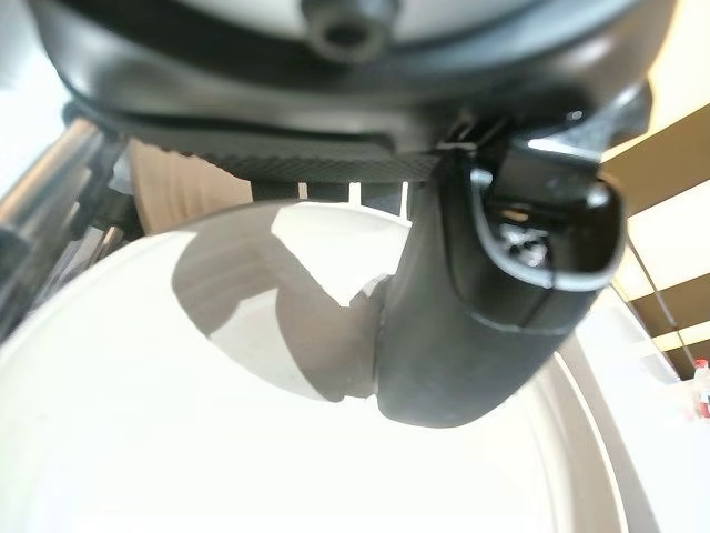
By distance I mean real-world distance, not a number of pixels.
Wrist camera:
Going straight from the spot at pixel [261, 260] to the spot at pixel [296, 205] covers 0.8 inches.
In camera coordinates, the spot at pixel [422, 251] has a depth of 2.4 inches.
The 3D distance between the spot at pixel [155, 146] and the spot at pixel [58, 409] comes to 2.8 inches.
